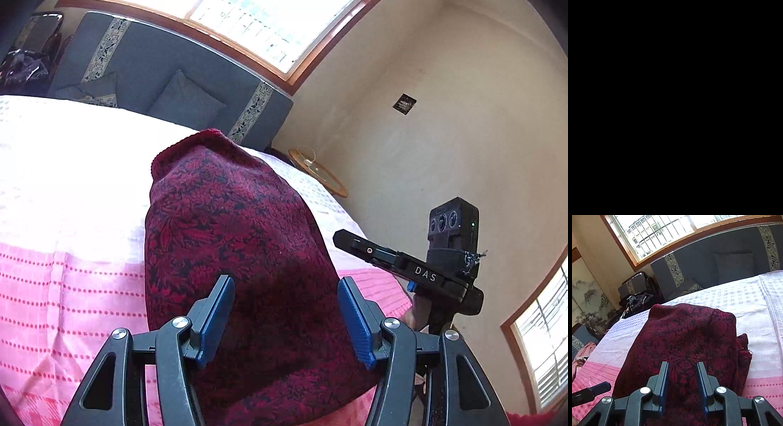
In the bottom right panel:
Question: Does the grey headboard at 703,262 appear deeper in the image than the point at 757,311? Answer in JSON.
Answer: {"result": true}

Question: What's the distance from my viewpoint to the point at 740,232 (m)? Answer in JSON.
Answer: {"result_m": 0.878}

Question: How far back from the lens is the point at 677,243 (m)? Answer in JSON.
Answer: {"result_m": 1.325}

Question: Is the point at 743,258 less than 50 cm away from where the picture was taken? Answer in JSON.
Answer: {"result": false}

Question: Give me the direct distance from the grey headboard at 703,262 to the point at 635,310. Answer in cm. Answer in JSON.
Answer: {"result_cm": 80.9}

